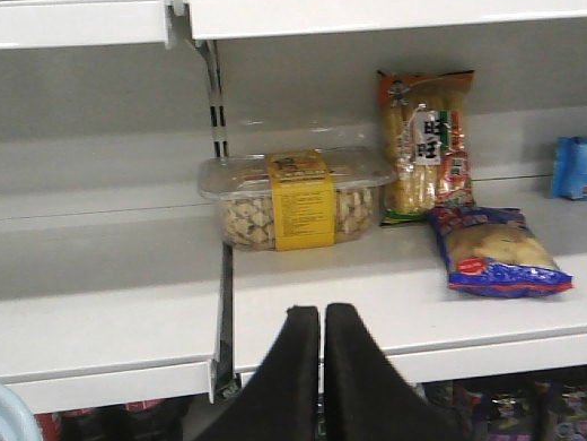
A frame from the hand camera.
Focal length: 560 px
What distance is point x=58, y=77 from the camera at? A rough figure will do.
It's 74cm away.

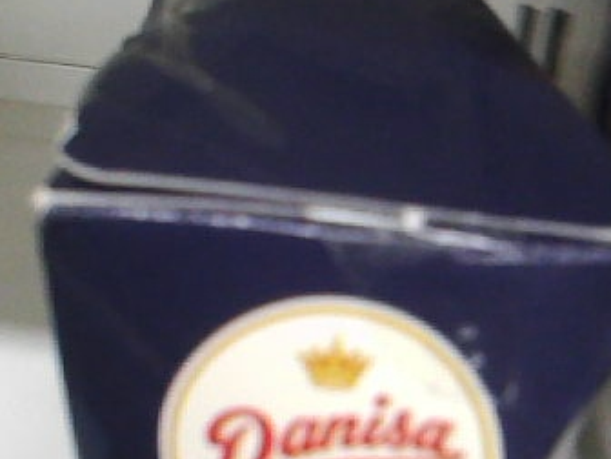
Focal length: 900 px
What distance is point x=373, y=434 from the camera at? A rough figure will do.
It's 6cm away.

